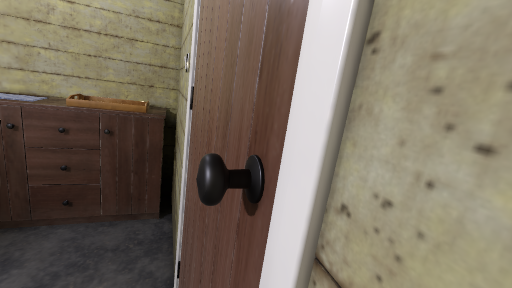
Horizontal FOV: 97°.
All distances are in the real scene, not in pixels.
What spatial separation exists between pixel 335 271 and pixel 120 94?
213.8 cm

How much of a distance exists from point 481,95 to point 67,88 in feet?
7.470

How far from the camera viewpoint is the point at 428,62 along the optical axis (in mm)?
86

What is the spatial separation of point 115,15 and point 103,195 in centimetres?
133.7

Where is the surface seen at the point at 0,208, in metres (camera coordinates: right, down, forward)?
(-1.617, 0.408, 1.451)

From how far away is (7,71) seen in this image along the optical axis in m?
1.596

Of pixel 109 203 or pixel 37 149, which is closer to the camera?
pixel 37 149

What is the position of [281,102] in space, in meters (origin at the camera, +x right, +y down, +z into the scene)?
(0.023, -0.037, 0.206)

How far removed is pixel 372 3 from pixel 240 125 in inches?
8.72

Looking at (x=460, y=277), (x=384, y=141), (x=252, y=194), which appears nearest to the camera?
(x=460, y=277)

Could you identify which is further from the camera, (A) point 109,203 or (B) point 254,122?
(A) point 109,203

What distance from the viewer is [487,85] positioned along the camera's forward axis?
70mm

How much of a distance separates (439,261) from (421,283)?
0.012 m

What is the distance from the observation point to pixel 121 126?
1.565 metres

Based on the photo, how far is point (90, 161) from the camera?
5.104 feet

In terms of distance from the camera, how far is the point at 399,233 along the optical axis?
0.093 metres

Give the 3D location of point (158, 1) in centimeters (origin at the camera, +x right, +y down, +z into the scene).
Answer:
(-76.2, -111.4, 179.2)

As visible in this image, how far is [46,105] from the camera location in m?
1.385

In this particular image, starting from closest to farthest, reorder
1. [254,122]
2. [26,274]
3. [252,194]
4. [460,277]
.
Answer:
[460,277], [252,194], [254,122], [26,274]

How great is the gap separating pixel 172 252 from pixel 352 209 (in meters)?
1.673

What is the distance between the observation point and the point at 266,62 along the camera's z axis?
0.242 m

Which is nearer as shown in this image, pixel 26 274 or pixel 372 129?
pixel 372 129

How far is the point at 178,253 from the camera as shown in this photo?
3.487ft
